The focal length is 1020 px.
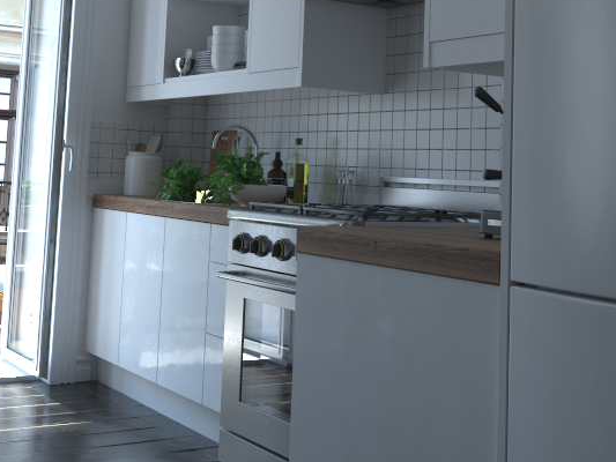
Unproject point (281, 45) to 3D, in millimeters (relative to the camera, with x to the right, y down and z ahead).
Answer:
(-99, -689, 3756)

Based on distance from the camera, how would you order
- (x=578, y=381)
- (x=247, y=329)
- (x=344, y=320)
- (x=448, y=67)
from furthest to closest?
(x=247, y=329) → (x=448, y=67) → (x=344, y=320) → (x=578, y=381)

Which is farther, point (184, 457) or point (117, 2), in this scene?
point (117, 2)

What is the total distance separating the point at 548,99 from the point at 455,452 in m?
0.79

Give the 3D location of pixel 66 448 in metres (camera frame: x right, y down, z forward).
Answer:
(-0.87, 0.77, 3.83)

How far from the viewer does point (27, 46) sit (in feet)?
16.7

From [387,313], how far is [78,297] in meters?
2.72

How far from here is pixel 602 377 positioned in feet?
6.32

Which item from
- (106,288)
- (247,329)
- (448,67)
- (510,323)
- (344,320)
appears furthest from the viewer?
(106,288)

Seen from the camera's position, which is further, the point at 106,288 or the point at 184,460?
the point at 106,288

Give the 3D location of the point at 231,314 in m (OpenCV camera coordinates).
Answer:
(-0.26, 0.27, 3.49)

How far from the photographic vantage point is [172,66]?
4.63 meters

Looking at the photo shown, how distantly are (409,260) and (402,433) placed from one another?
393 millimetres

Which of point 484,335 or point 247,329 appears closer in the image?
point 484,335

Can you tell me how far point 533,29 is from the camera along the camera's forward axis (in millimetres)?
2057

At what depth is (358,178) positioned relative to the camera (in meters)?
3.99

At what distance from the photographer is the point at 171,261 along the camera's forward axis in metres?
4.21

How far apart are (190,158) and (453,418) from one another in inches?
117

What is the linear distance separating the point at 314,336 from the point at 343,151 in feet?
4.77

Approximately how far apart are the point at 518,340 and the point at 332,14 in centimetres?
190

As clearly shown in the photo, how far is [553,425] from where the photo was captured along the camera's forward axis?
2.04 metres

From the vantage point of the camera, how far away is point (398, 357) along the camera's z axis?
2.46m

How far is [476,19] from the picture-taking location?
2.67m
